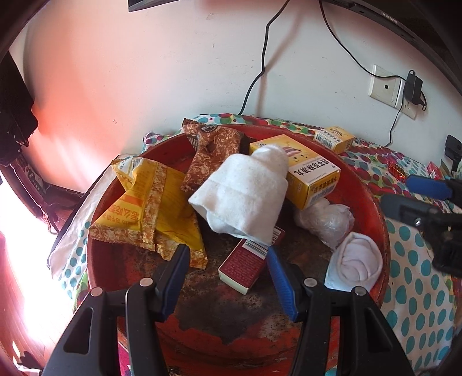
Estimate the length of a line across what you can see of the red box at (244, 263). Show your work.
Physical size ≈ 2.8 cm
Edge pixels: (230, 252), (259, 274)
Size in pixels = sqrt((259 - 230)^2 + (274 - 252)^2) = 36 px
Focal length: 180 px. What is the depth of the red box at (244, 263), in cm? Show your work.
Distance from the camera = focal length * physical size / size in pixels = 180 * 2.8 / 36 = 14.0 cm
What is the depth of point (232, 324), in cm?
12.2
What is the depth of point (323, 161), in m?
0.151
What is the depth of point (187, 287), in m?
0.145
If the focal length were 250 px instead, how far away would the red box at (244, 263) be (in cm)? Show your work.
Distance from the camera = focal length * physical size / size in pixels = 250 * 2.8 / 36 = 19.4 cm
